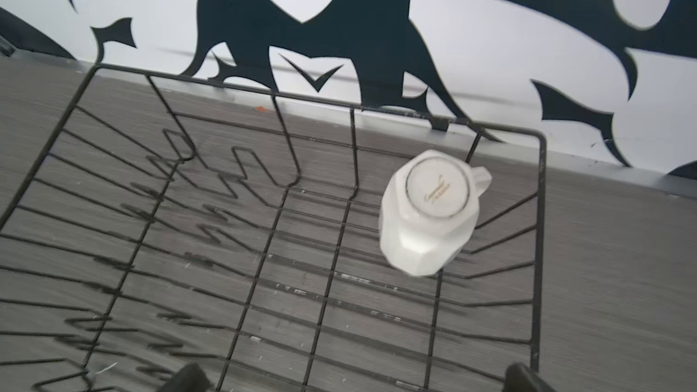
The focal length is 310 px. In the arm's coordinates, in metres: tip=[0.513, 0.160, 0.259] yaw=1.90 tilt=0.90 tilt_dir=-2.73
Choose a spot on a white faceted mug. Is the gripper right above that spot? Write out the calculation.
White faceted mug: pixel (430, 219)
Where the gripper would land: (379, 359)
Error right in the picture ≈ 0.044 m
Error up in the picture ≈ 0.084 m
Picture right, in the arm's axes = (cos(yaw), sin(yaw)) = (cos(1.90), sin(1.90)) = (-0.323, 0.946)
Picture up, in the arm's axes = (-sin(yaw), cos(yaw)) = (-0.946, -0.323)
Move = error right * picture right + error up * picture up = 0.044 * (-0.323, 0.946) + 0.084 * (-0.946, -0.323) = (-0.094, 0.014) m
Goal = tip + move = (0.513, 0.160) + (-0.094, 0.014) = (0.419, 0.174) m
Length of the move = sqrt((-0.094)^2 + 0.014^2) = 0.095 m
Lined up (within 0.02 m)? 0.095 >= 0.02, so no
